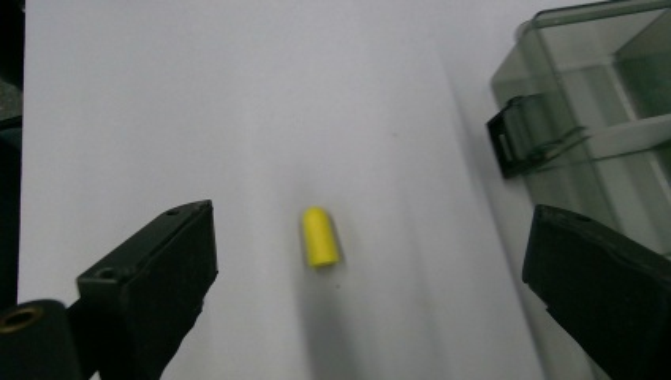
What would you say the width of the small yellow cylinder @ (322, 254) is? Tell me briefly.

Roughly 0.5in.

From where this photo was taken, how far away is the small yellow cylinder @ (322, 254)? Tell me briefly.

Looks like 5.3in.

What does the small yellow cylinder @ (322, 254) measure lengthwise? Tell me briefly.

Around 1.0in, longest side.

